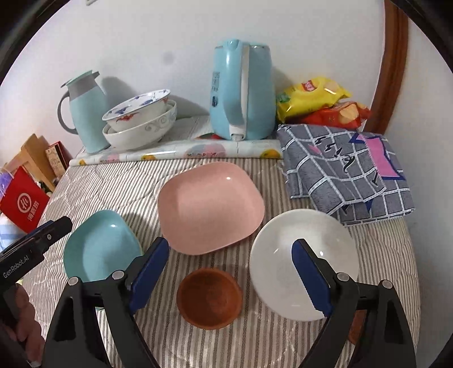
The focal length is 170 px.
[request] Which direction, as seen by the camera, would carry the kettle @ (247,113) away from the yellow snack packet @ (321,92) rather than toward it: right or left?
[reply] left
[request] To slide the yellow snack packet @ (321,92) toward the centre of the photo, which side of it should you push on, left or right?
[reply] right
